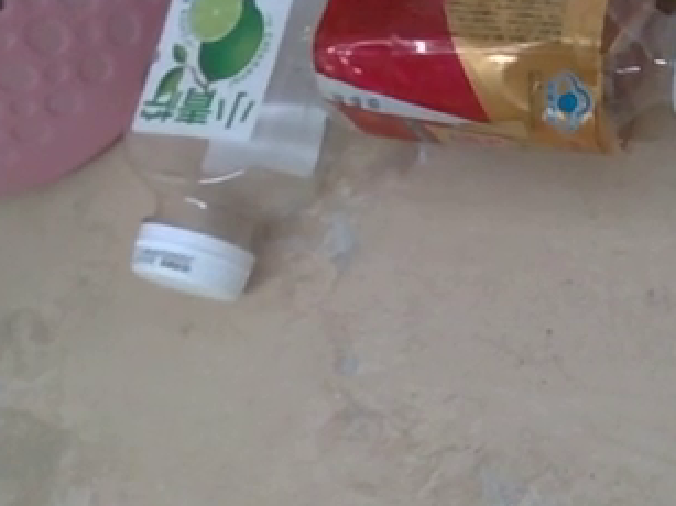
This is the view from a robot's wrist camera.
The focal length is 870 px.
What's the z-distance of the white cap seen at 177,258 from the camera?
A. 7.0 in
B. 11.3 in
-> B
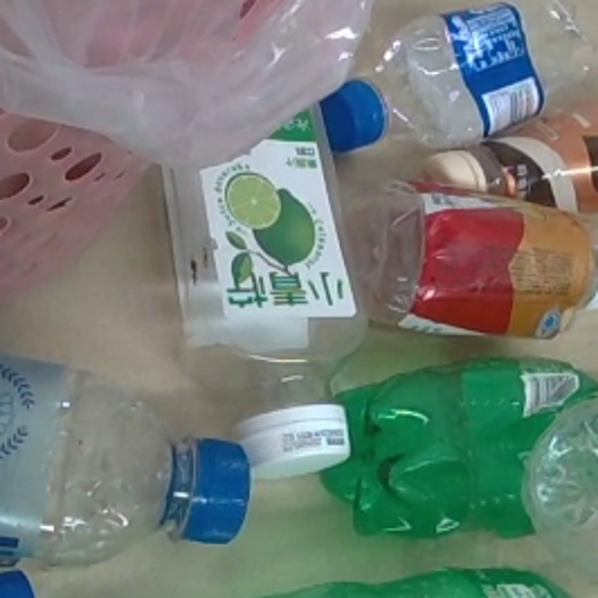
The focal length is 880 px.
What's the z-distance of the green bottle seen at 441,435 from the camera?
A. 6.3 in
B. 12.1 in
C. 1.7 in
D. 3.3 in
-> B
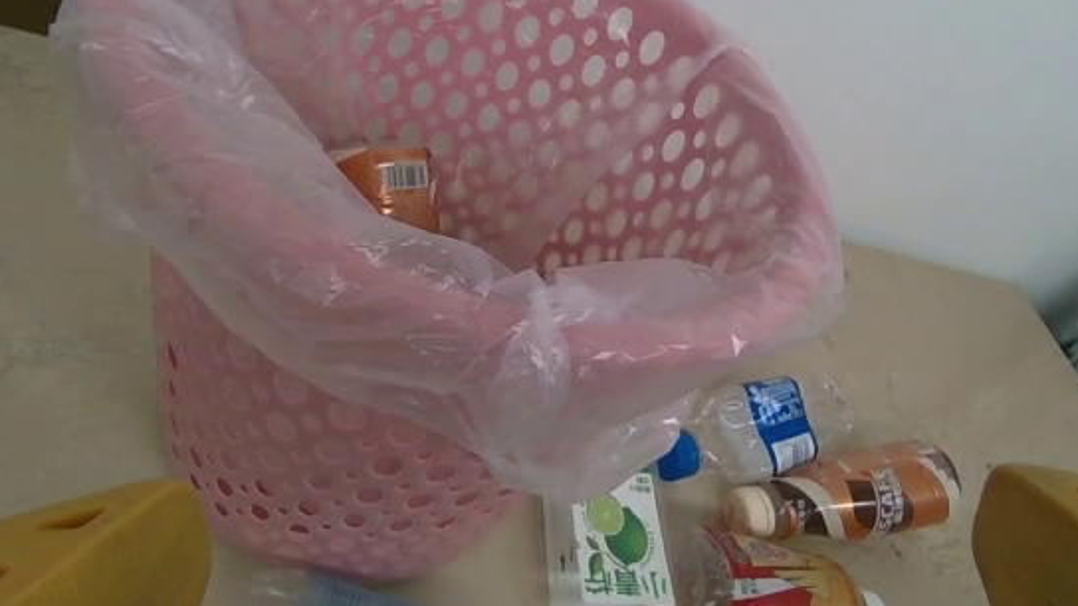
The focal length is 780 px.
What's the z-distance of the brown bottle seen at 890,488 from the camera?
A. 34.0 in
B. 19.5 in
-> B
